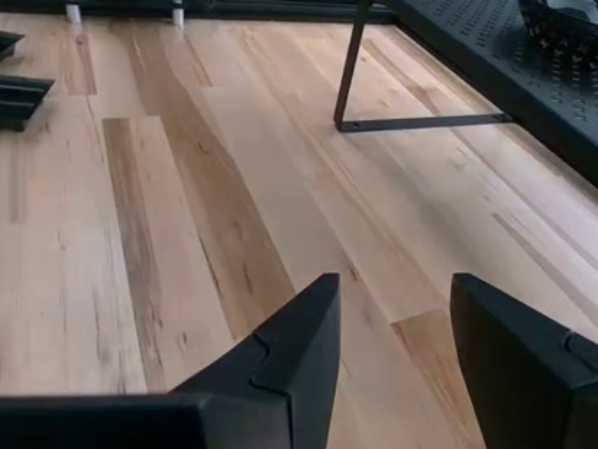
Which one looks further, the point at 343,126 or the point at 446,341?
the point at 343,126

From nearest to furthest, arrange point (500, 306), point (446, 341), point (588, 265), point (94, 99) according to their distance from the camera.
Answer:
point (500, 306)
point (446, 341)
point (588, 265)
point (94, 99)

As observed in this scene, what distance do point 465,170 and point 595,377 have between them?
37.5cm

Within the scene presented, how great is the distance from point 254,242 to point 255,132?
136 millimetres

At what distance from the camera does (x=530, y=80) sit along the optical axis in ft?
0.734

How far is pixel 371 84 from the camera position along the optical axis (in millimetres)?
515

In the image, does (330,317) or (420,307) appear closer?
(330,317)

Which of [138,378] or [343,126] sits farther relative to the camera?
[343,126]

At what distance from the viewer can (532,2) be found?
10.16 inches

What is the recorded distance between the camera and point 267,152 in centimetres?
39.0

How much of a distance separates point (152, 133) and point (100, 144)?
0.039 metres

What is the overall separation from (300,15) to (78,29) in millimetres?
268

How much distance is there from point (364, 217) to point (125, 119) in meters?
0.212

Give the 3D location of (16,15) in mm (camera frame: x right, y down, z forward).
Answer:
(-289, -217, 521)

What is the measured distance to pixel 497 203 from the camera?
37.5 cm

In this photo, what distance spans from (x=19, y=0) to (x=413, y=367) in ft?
1.762

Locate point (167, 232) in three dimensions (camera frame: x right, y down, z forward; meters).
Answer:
(-0.081, 0.005, 0.308)

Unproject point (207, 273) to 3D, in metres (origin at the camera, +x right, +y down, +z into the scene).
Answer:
(-0.052, 0.028, 0.287)

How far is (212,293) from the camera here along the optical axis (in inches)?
10.83

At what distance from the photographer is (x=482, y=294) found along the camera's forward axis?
0.088 meters

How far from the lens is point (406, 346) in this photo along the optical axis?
0.261 metres

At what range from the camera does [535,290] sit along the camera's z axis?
0.998 feet

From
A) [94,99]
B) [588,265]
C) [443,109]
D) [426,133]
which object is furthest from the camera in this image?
[443,109]
